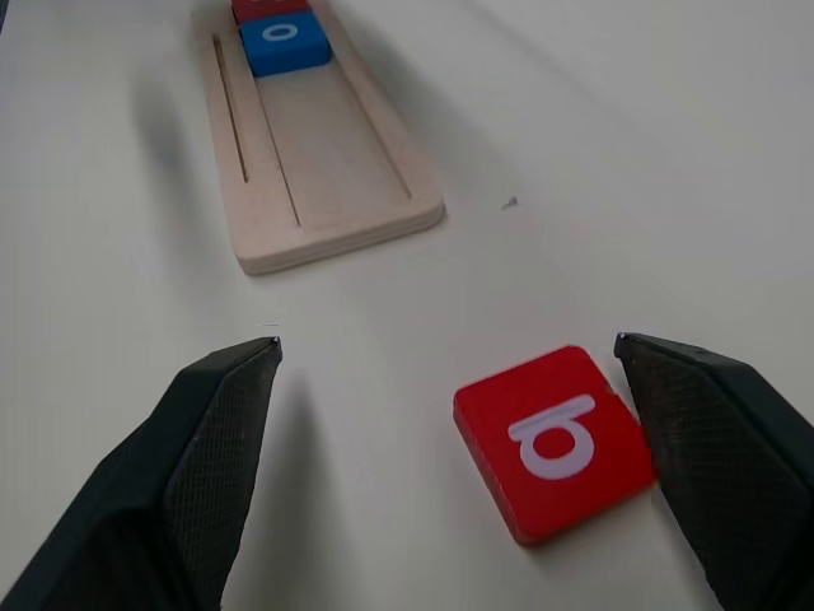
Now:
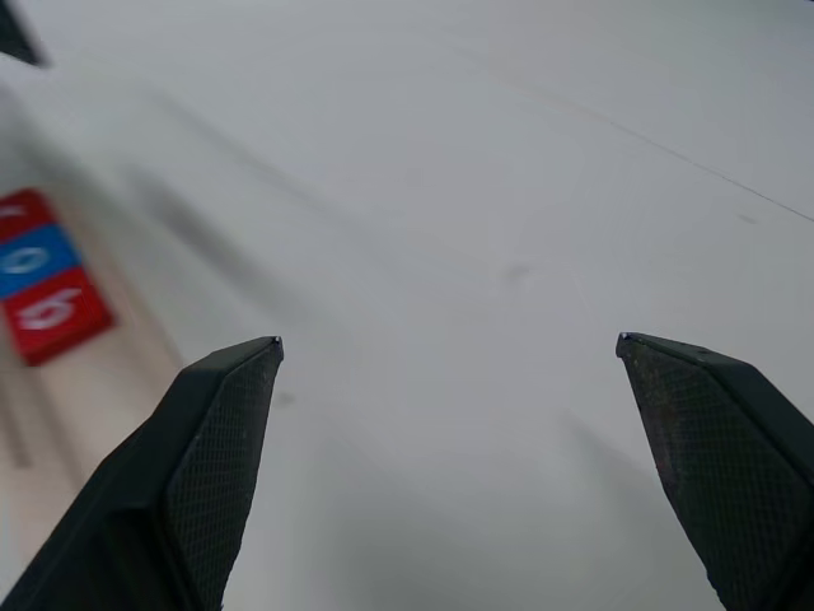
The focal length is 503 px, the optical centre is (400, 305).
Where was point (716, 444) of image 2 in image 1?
on the gripper
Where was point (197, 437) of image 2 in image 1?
on the gripper
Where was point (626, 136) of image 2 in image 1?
out of view
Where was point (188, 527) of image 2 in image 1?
on the gripper
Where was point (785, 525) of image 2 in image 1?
on the gripper
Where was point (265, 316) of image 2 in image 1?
[544, 187]
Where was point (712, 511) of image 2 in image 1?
on the gripper
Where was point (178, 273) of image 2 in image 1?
[453, 124]
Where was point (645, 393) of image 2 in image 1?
on the gripper
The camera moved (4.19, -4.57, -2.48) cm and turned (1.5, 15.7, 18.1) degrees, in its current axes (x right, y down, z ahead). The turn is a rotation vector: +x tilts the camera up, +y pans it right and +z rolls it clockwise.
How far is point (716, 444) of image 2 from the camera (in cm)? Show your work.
Same point in image 1: it moves with the camera, so can't triangulate
Depth: about 7.2 cm
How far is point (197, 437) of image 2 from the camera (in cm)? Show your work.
Same point in image 1: it moves with the camera, so can't triangulate
Depth: about 6.3 cm
